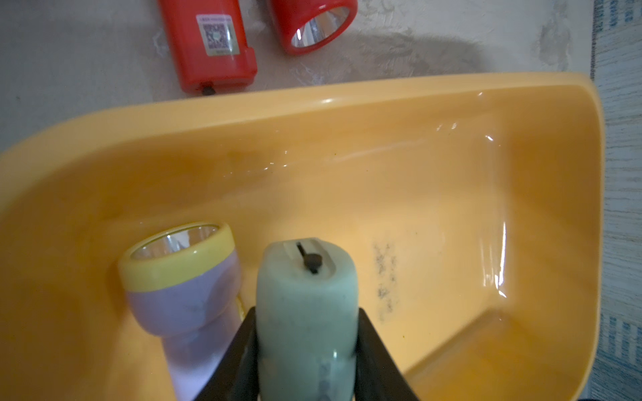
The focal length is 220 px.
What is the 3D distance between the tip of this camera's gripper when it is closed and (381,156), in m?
0.120

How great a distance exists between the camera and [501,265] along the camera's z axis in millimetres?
247

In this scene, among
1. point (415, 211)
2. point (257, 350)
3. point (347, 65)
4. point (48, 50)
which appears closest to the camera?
point (257, 350)

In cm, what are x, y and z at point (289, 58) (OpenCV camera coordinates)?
(-1.4, -8.0, 14.1)

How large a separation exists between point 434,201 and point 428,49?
0.120m

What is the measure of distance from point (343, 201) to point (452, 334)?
18.6 centimetres

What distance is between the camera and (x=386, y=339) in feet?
0.616

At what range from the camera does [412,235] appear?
0.625 ft

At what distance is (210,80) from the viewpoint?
11.0cm

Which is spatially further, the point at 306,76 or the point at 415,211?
the point at 415,211

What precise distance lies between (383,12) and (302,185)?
0.452 feet

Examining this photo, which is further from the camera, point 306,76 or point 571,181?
point 571,181

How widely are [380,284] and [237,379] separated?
0.471 feet

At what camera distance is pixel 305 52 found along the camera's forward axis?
0.463 feet

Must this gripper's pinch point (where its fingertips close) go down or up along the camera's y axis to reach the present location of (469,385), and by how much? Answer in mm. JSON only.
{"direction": "down", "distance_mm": 110}

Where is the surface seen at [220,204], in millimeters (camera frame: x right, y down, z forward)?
(-52, 5, 128)

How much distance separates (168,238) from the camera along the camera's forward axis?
4.29 inches

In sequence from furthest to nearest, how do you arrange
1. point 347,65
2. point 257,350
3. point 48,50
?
1. point 347,65
2. point 48,50
3. point 257,350

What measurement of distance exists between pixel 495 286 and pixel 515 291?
0.058 ft

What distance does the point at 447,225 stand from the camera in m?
0.208

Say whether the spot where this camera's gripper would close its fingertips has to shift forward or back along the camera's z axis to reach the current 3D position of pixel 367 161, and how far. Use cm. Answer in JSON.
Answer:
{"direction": "forward", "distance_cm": 7.0}

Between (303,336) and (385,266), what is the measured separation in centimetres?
13.5

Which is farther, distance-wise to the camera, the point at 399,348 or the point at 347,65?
the point at 399,348

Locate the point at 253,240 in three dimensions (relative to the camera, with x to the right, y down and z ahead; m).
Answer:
(-0.036, 0.026, 0.137)

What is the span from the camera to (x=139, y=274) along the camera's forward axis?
9.0 cm

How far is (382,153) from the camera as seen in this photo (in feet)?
0.557

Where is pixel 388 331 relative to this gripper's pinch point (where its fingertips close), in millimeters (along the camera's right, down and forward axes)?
(64, 57, 92)
